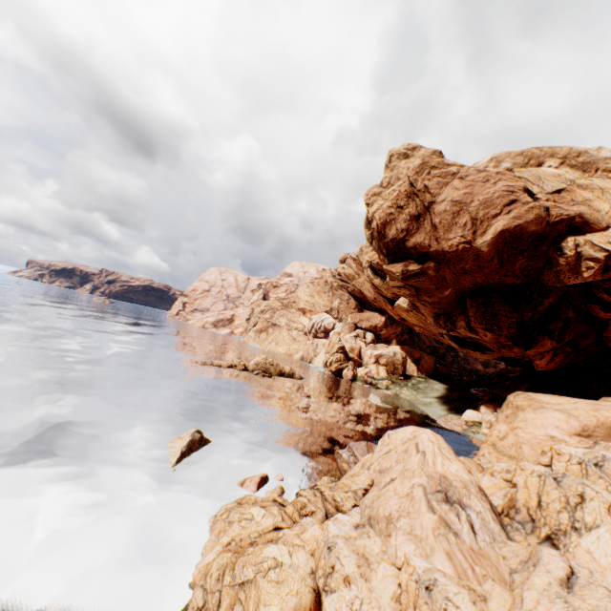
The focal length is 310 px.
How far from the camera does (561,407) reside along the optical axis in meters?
10.0

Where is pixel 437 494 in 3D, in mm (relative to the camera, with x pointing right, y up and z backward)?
(3282, -4680, -7582)

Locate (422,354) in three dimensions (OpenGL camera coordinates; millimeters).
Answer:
(27251, -11457, -71188)

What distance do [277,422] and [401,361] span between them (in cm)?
4718

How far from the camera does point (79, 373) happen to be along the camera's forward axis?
26875mm

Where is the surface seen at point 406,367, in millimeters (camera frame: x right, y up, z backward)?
(22419, -13706, -68000)

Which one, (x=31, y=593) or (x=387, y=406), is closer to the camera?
(x=31, y=593)

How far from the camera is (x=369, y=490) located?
9047 millimetres

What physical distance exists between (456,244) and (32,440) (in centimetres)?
3803

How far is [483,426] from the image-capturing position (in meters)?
40.0

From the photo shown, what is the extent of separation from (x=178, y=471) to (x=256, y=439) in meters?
6.93

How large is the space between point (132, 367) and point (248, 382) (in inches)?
524

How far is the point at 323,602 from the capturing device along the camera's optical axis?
7.01 metres

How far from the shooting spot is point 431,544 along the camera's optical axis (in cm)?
675

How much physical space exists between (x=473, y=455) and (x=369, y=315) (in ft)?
162

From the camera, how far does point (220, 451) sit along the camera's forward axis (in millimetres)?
18406

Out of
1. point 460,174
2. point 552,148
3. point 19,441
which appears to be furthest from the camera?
point 552,148

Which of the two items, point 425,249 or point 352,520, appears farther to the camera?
point 425,249

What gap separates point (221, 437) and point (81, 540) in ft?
34.9

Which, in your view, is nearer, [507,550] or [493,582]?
[493,582]

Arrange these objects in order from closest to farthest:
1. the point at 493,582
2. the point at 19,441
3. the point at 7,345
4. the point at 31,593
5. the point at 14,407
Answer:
the point at 493,582
the point at 31,593
the point at 19,441
the point at 14,407
the point at 7,345

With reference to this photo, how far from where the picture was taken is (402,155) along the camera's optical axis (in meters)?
49.2

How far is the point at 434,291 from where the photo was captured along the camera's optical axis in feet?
131
